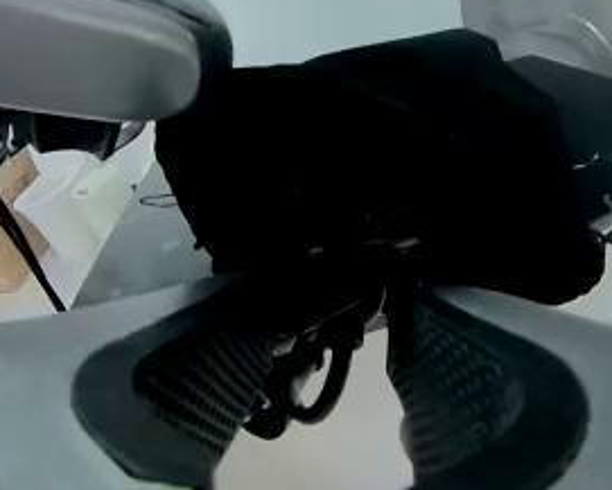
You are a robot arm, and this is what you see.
I need to know which of point (x=549, y=19) and point (x=574, y=127) is farther from the camera. Tell me briefly.
In this photo, of point (x=549, y=19) and point (x=574, y=127), the more distant one is point (x=549, y=19).
From this vantage point, how far off is point (x=98, y=100)? Measure in mm. Tell me briefly.
In camera coordinates, point (x=98, y=100) has a depth of 65 mm.
How far off is point (x=50, y=188) from whoever took this picture? Measure in mm. Tell me briefly.
Point (x=50, y=188) is at a depth of 1626 mm.
Which is the far one, point (x=339, y=32) or point (x=581, y=10)? Tell me briefly.
Between point (x=339, y=32) and point (x=581, y=10), the more distant from the lens is point (x=339, y=32).
How far is point (x=283, y=41) from where the picture was taken? Measure in mm. Tell me briefly.
The distance from the camera to point (x=283, y=41) is 1720 mm.
Give me the direct distance from point (x=50, y=188) to point (x=581, y=10). Measure in mm. Tell me briefly.
The distance of point (x=50, y=188) from point (x=581, y=10) is about 2194 mm.
